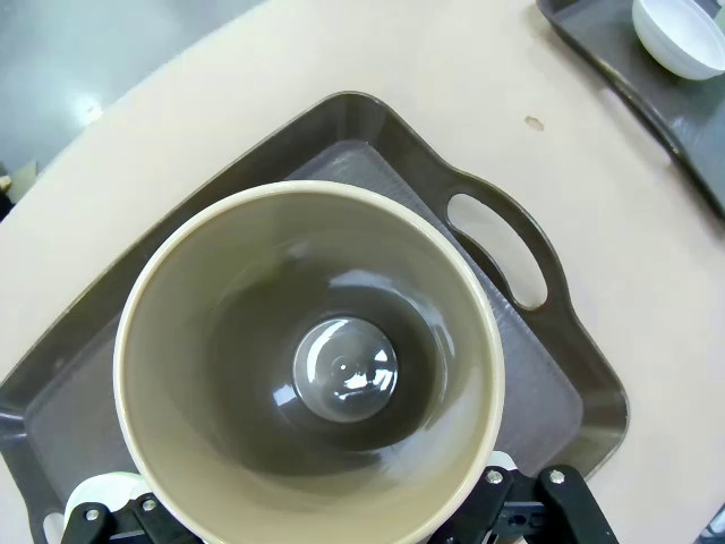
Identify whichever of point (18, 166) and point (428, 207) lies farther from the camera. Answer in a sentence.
I'd go with point (18, 166).

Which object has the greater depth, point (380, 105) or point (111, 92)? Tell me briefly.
Point (111, 92), I'd say.

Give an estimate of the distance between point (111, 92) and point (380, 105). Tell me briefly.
Estimated: 150.5 cm.

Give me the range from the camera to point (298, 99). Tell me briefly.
Depth: 28.3 cm.

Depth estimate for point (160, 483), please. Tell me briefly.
Around 7.9 cm.

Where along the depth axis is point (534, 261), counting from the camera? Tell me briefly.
Close to 25.0 cm.

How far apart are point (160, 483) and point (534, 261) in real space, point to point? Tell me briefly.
24.2 cm

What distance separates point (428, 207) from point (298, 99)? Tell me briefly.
Approximately 12.7 cm.

